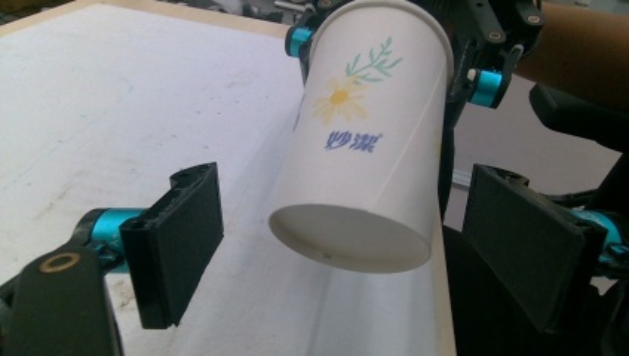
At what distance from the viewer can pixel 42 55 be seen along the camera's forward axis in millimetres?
361

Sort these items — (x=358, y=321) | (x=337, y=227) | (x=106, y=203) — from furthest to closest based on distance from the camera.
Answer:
(x=106, y=203) → (x=358, y=321) → (x=337, y=227)

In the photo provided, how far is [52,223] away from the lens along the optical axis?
0.682ft

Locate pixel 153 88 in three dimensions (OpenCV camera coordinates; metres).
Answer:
(-0.170, -0.095, 0.338)

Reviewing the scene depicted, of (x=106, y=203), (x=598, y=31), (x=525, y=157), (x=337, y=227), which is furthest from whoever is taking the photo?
(x=525, y=157)

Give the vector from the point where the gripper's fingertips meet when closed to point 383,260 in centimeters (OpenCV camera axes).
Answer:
(1.5, 2.2, 0.2)

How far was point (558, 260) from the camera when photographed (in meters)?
0.06

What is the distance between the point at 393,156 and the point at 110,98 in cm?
32.0

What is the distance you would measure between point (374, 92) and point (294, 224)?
0.172 feet

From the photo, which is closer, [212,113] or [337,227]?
[337,227]

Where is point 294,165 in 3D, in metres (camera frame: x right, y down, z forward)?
(-0.007, -0.004, 0.108)

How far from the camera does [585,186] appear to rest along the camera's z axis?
1.17 meters

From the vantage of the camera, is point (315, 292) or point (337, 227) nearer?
point (337, 227)

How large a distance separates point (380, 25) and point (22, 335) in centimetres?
12.8

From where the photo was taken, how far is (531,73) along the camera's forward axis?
11.18 inches

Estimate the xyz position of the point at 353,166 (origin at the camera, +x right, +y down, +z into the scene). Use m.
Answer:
(0.012, -0.003, 0.098)

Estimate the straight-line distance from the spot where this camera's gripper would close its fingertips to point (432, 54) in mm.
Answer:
65

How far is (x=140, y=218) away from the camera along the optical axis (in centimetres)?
7.1

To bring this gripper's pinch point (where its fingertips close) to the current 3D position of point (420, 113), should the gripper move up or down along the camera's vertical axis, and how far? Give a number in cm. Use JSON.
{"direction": "up", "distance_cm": 3.0}

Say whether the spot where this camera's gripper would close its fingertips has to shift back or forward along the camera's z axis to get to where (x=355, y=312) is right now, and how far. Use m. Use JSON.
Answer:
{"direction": "forward", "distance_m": 0.076}

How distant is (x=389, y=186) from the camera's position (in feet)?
0.32

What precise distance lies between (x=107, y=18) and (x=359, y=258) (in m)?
0.53

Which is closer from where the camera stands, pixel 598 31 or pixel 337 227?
pixel 337 227

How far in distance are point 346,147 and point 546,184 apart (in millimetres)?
1335

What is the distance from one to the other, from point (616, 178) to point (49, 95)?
618mm

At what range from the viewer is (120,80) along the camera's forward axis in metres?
0.34

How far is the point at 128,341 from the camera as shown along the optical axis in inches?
6.44
